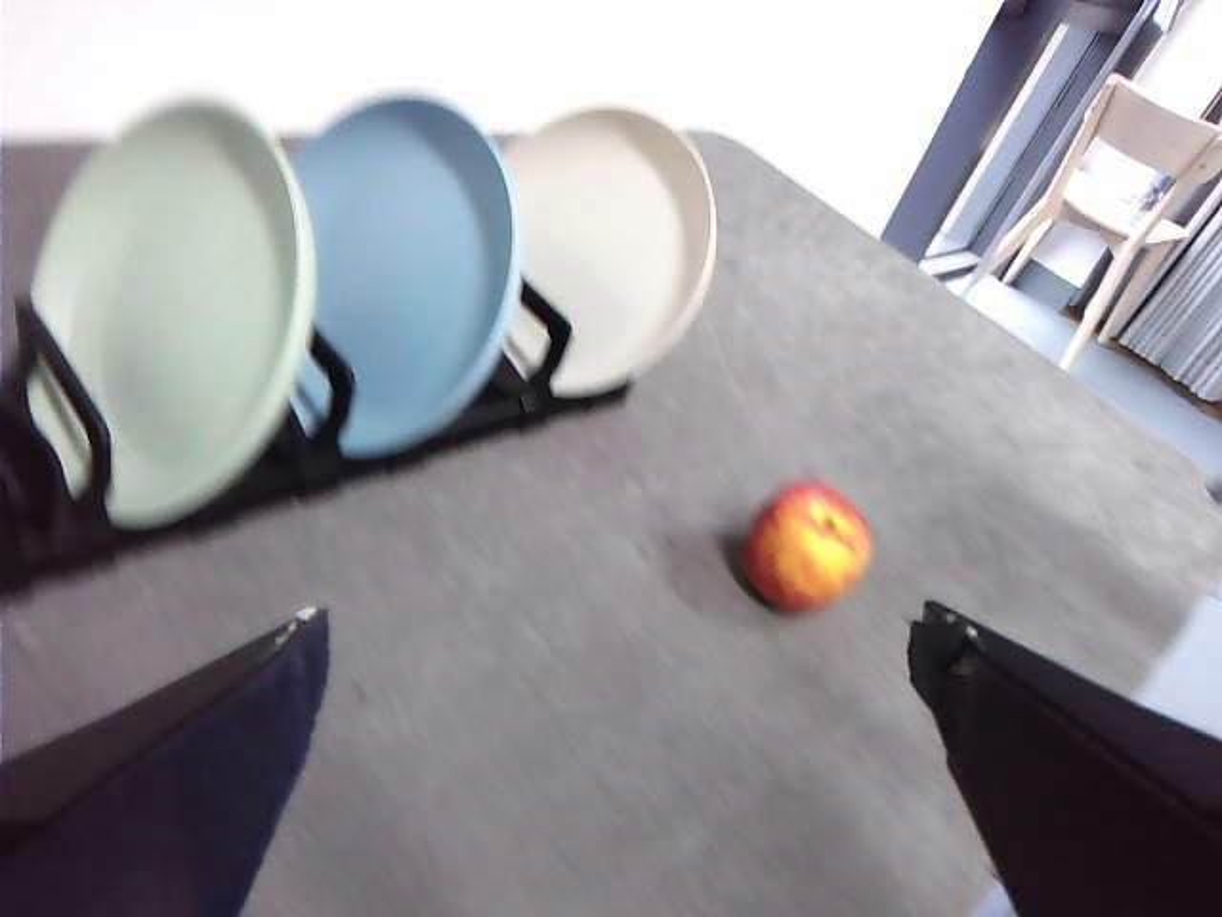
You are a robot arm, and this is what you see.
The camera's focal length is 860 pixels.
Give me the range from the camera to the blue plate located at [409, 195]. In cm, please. 50.3 cm.
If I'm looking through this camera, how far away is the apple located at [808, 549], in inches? 19.8 in.
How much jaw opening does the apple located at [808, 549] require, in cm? 7.8 cm.
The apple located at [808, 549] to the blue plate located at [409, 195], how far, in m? 0.309 m.
